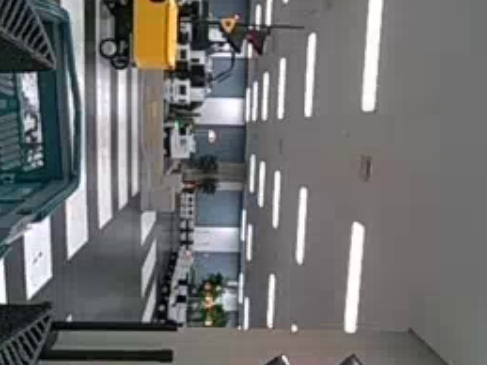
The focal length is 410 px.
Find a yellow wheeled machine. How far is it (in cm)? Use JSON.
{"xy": [143, 8], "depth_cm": 386.8}
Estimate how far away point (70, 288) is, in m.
3.257
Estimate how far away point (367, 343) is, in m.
2.957
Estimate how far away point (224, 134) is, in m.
13.093
